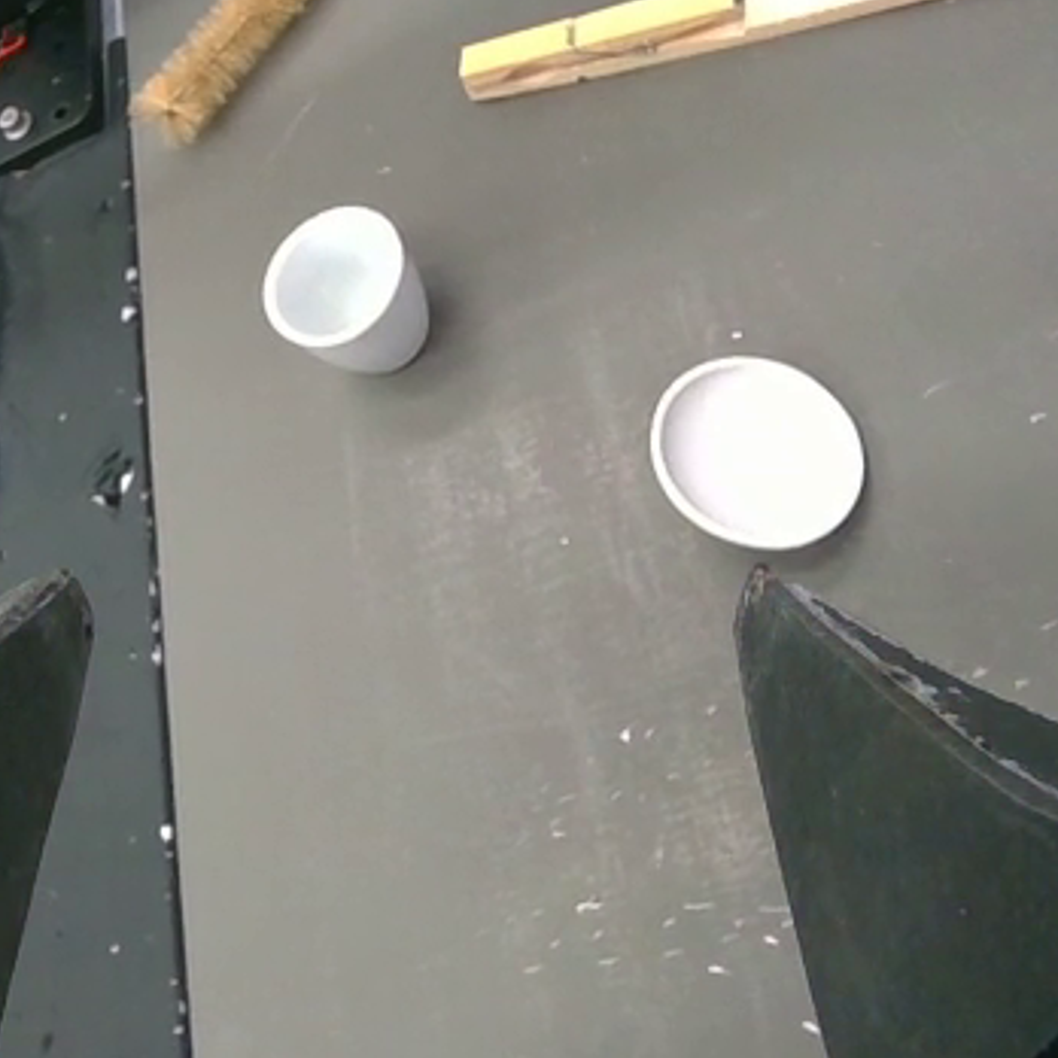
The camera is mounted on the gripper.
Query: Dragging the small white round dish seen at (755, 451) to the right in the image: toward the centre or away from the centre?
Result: away from the centre
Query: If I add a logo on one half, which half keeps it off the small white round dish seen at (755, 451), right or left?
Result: left
